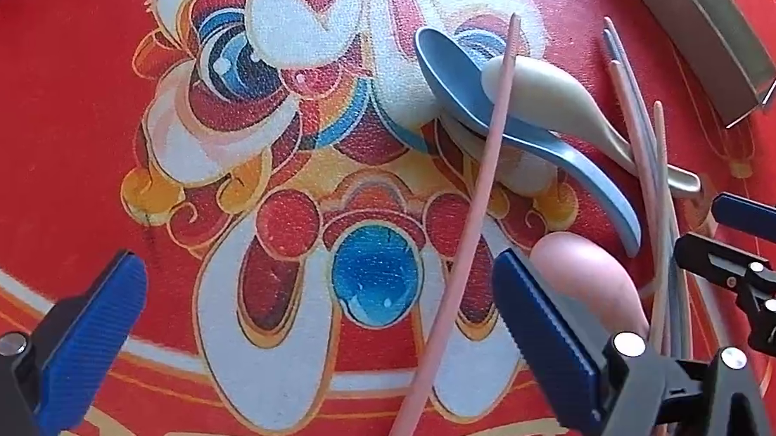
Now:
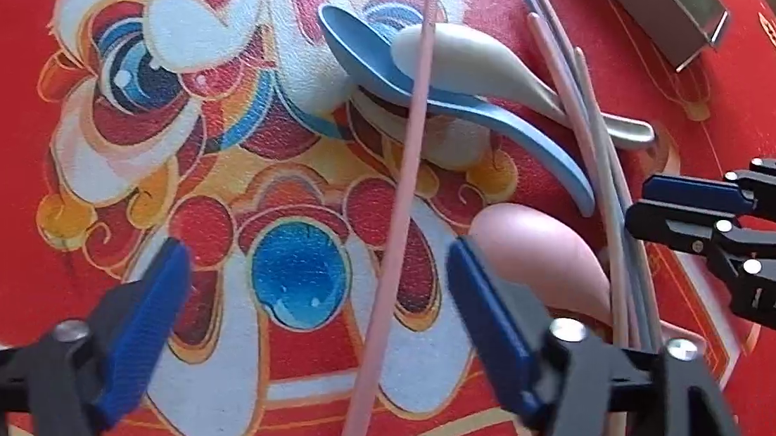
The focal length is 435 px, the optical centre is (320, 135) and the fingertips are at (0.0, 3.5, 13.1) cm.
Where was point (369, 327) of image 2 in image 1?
[432, 331]
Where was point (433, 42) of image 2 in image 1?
[513, 74]
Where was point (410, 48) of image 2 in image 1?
[494, 76]
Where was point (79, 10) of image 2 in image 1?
out of view
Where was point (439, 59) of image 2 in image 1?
[519, 90]
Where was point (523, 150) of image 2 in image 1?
[583, 187]
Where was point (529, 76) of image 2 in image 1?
[599, 116]
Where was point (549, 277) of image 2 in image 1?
[600, 303]
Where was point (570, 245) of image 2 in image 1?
[618, 278]
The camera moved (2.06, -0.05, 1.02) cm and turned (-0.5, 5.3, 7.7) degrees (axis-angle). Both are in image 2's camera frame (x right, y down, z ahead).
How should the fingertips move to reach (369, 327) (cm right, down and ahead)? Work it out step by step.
Match in image 1: (432, 331)
Lens distortion: too large to triangulate
Depth by eye ≈ 14.0 cm
Right of the camera ≈ 1.7 cm
Down from the camera ≈ 6.7 cm
Offset = (right, down, depth) - fingertips = (1.7, 6.7, 14.0) - (0.0, 3.5, 13.1) = (1.7, 3.2, 0.9) cm
Is that point where the fingertips would close? no
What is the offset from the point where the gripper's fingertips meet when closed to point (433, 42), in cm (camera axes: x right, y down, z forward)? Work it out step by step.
Match in image 1: (513, 74)
Lens distortion: too large to triangulate
Depth by eye ≈ 17.6 cm
Right of the camera ≈ 4.8 cm
Down from the camera ≈ -3.9 cm
Offset = (right, down, depth) - fingertips = (4.8, -3.9, 17.6) - (0.0, 3.5, 13.1) = (4.8, -7.4, 4.5) cm
Is that point where the fingertips would close? no
